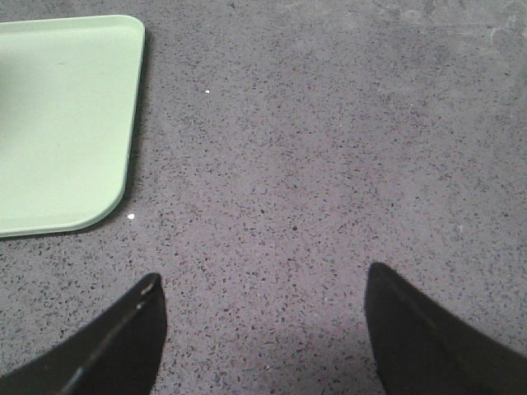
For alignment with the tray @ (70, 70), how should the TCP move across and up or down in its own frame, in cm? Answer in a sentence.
Aligning the claw with the tray @ (70, 70) in the gripper's frame takes 19.0 centimetres left and 3.9 centimetres up.
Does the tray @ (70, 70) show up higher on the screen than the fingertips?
Yes.
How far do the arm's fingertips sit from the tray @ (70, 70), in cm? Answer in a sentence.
The tray @ (70, 70) is located 36.6 centimetres from the end effector's fingertips.
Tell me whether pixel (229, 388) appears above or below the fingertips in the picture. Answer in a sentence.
Pixel (229, 388) appears below the fingertips in the picture.
